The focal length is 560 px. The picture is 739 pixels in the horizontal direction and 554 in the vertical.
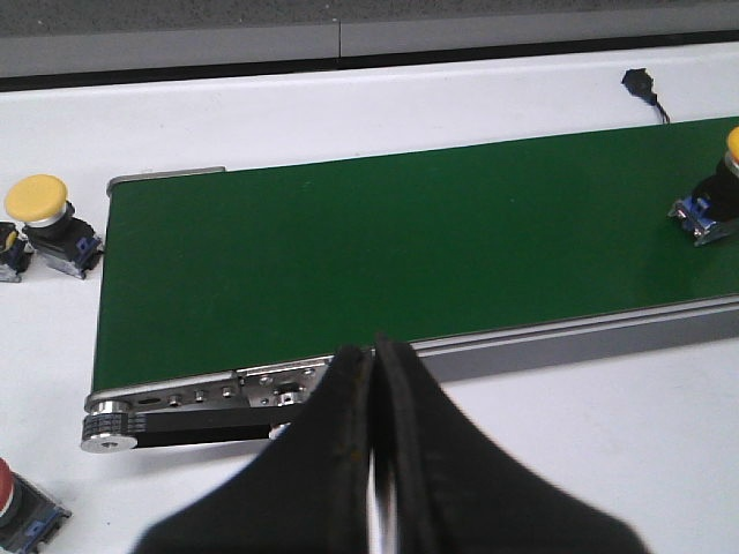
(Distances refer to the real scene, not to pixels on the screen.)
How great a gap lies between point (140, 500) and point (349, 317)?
0.166 meters

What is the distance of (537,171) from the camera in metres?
0.407

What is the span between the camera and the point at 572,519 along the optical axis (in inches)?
2.43

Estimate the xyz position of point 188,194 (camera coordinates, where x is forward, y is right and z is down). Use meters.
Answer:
(0.384, -0.123, -0.038)

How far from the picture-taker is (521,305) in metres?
0.345

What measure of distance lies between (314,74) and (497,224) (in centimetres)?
27.7

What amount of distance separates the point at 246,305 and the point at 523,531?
29.3 cm

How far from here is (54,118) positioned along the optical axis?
20.15 inches

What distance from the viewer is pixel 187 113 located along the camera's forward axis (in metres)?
0.522

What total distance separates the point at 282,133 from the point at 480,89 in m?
0.200

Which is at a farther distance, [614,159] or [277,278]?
[614,159]

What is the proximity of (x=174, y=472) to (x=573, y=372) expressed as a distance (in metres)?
0.270

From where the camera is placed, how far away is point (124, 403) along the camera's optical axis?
30.5cm

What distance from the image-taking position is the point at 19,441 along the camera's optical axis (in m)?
0.356

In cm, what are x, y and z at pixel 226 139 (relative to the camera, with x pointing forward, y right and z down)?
(50.7, -12.8, -10.0)

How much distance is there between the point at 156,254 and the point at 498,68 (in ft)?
1.280

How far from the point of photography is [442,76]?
0.565 meters

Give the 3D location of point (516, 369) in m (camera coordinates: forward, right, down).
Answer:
(0.396, 0.102, 0.083)

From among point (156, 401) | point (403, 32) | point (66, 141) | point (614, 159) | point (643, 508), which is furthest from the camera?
point (403, 32)

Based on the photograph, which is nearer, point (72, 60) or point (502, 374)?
point (502, 374)

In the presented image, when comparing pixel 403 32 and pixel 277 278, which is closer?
pixel 277 278

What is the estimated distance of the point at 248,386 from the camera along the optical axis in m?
0.322

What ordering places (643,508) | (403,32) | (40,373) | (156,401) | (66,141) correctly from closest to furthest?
(156,401), (643,508), (40,373), (66,141), (403,32)
